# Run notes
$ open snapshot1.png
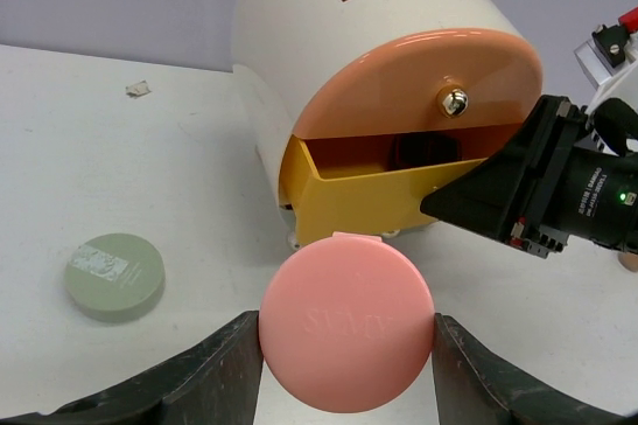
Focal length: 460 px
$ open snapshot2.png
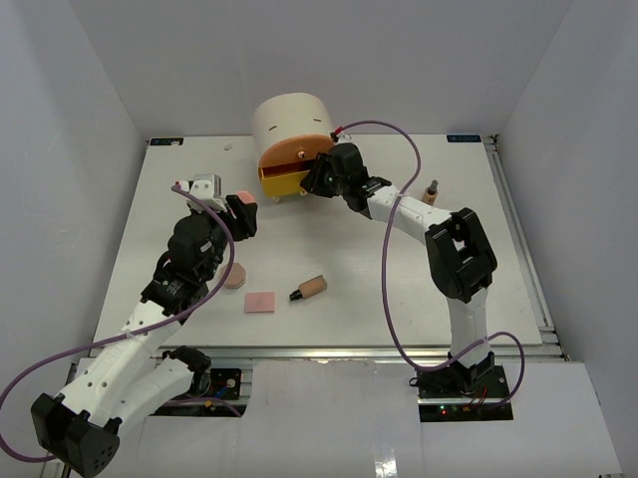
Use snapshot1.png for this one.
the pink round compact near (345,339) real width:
5.5 centimetres
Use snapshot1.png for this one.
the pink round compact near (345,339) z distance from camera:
14.0 centimetres
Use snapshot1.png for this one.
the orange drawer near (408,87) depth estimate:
30.4 centimetres
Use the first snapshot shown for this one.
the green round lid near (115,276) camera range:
38.3 centimetres
